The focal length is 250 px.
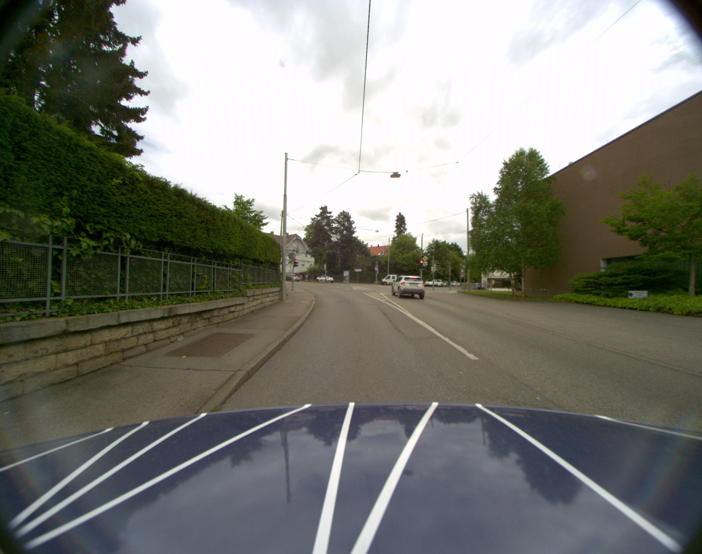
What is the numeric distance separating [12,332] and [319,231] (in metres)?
59.2

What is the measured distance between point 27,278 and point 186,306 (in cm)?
265

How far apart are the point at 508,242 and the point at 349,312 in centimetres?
1524

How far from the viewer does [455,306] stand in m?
14.6

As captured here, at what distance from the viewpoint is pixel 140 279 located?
4.41m

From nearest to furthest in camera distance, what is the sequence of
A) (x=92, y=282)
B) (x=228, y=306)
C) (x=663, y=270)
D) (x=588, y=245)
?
(x=92, y=282) < (x=228, y=306) < (x=663, y=270) < (x=588, y=245)

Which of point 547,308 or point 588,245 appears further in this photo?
point 588,245

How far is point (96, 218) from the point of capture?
3.48 m

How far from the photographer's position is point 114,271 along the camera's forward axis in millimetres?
3922

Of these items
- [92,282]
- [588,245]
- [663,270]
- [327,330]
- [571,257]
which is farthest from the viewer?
[571,257]

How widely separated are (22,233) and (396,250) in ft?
176

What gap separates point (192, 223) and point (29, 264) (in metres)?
2.77

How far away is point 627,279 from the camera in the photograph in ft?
40.3

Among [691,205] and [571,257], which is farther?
[571,257]

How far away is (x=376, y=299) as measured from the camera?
1689 centimetres

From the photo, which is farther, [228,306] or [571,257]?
[571,257]

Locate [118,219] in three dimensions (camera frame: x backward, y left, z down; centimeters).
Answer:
(-374, 356, -91)

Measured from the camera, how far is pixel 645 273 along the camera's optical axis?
11.9 meters

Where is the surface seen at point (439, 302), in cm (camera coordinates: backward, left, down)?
(-1671, -588, 151)

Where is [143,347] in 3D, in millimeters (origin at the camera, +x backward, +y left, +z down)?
(-4261, 3616, 1176)

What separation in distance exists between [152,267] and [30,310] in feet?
5.85

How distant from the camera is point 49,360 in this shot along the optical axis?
2.94 m

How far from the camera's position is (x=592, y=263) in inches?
651
